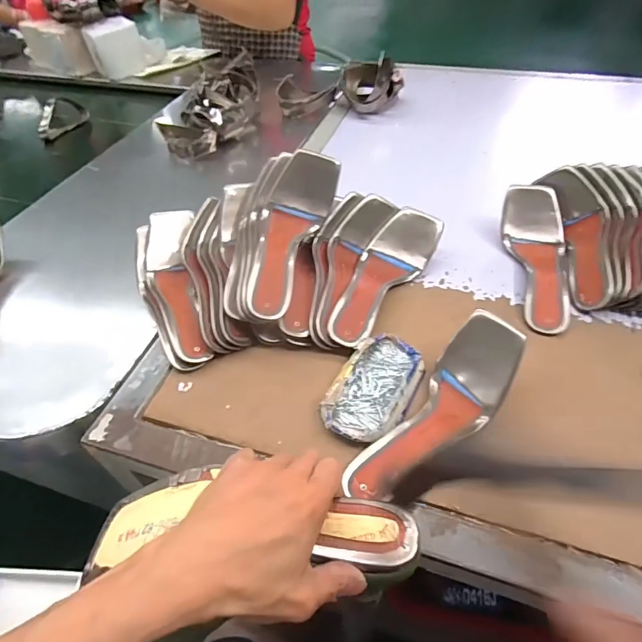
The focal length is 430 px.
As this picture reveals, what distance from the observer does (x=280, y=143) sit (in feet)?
3.250

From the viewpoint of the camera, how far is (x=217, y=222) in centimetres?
58.9

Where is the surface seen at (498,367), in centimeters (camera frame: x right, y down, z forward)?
(17.8, 4.7, 43.6)

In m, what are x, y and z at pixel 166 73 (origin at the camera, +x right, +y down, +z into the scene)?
(-0.432, -0.693, 1.214)

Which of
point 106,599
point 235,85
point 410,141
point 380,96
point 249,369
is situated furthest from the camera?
point 410,141

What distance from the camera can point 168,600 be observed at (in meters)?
0.218

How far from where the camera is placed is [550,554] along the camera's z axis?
357 mm

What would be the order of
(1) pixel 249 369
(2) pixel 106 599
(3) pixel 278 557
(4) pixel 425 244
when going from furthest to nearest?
1. (4) pixel 425 244
2. (1) pixel 249 369
3. (3) pixel 278 557
4. (2) pixel 106 599

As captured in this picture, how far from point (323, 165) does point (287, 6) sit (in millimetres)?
826

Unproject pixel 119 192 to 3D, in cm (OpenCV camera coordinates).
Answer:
(-45.4, -28.9, 97.8)

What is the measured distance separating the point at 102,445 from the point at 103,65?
1.113 meters

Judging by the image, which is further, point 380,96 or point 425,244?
point 380,96

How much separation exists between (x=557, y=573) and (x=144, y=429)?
1.300 ft

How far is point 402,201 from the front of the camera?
115.3cm

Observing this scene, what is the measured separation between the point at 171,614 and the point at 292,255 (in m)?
0.381

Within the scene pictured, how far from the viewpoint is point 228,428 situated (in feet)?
1.473

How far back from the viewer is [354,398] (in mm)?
460

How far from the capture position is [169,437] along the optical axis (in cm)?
44.3

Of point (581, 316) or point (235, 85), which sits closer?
point (581, 316)

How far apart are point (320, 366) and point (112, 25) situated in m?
1.175

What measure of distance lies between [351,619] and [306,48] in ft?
4.908

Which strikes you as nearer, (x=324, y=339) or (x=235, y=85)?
(x=324, y=339)

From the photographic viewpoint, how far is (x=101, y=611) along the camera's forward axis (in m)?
0.211
